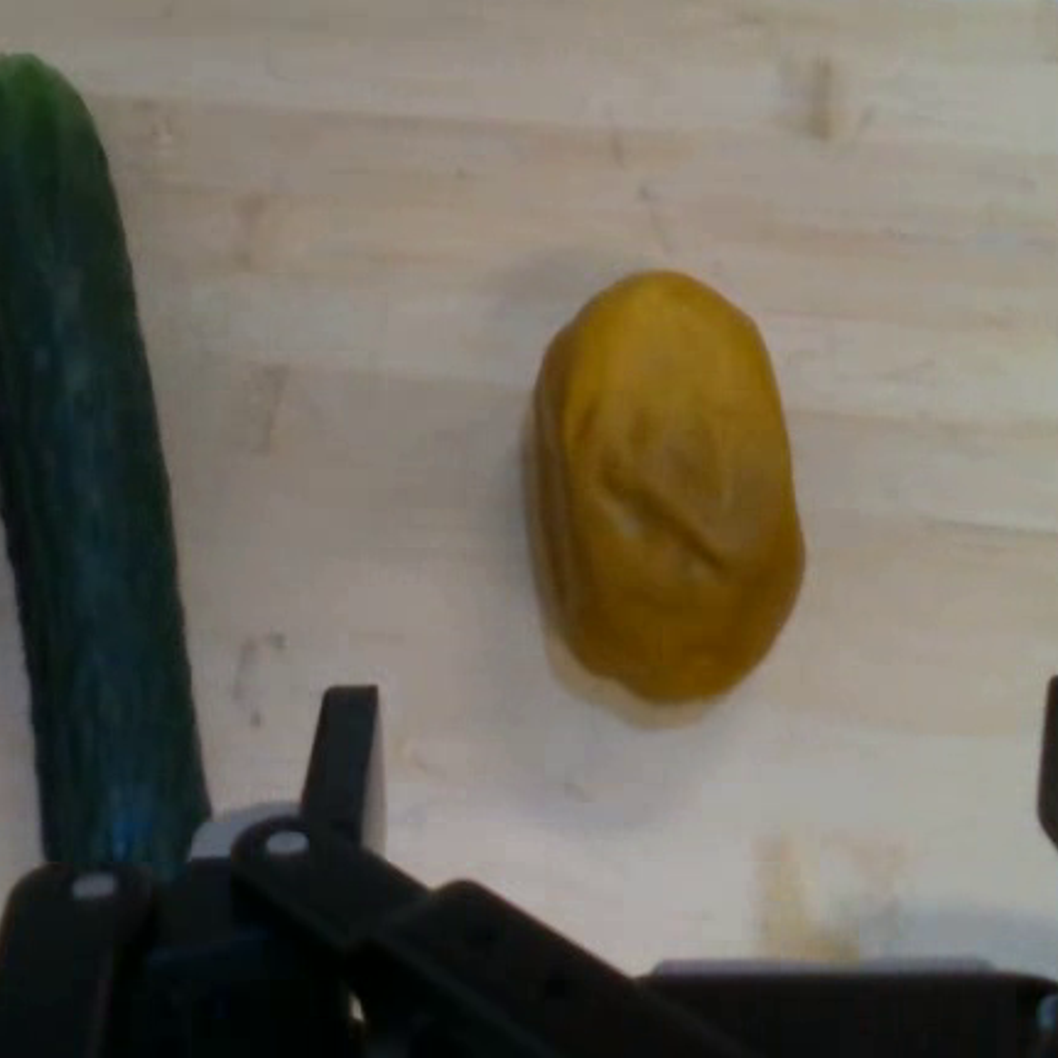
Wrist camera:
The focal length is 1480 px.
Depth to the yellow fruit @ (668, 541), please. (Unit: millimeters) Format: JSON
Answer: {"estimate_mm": 318}
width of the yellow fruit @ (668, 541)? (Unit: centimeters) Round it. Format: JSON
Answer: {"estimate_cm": 6}
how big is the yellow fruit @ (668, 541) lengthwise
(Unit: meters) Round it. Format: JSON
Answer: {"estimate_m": 0.10}
